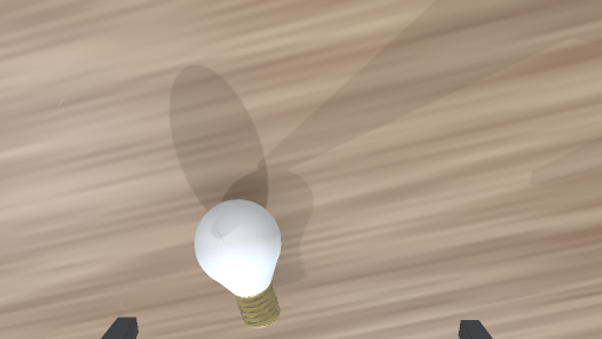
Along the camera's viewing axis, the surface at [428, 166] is 16.1 cm out.
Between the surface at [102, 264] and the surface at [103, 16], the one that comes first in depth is the surface at [103, 16].
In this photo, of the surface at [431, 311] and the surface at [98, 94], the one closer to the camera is the surface at [98, 94].
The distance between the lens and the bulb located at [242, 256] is 14.6 cm.
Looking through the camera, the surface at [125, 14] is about 14.7 cm away.
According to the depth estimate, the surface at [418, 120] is 15.6 cm from the camera.
